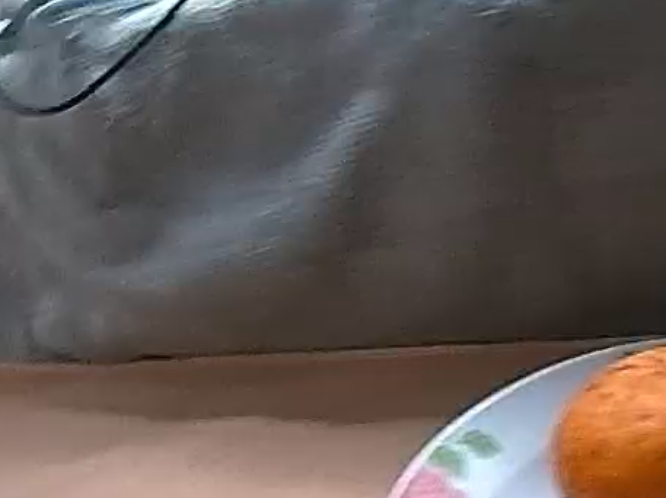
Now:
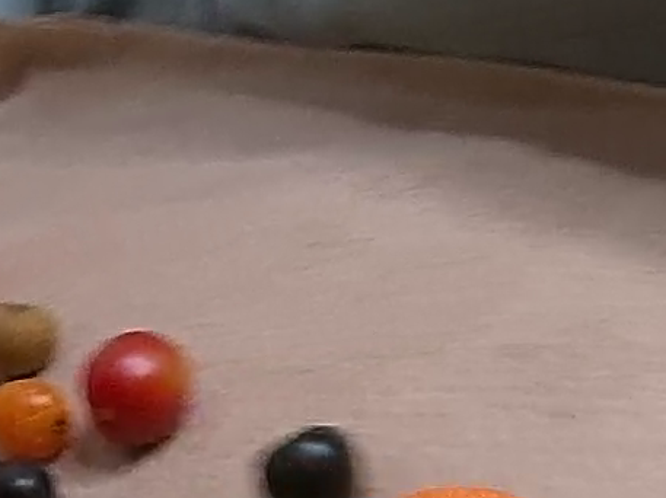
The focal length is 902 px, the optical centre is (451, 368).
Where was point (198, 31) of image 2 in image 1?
[25, 360]
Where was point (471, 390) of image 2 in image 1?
out of view
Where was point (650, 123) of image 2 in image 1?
[351, 380]
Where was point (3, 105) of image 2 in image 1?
out of view
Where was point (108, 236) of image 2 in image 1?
out of view
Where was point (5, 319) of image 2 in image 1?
out of view
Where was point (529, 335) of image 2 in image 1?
out of view
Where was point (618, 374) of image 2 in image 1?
out of view
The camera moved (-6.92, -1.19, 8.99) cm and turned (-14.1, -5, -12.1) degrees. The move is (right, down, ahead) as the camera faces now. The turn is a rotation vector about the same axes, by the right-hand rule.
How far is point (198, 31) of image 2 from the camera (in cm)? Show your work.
In image 1: (25, 360)
Lens distortion: too large to triangulate
Estimated depth ≈ 39.9 cm
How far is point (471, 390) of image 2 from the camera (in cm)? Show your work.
In image 1: out of view, so can't triangulate
Estimated depth ≈ 23.9 cm
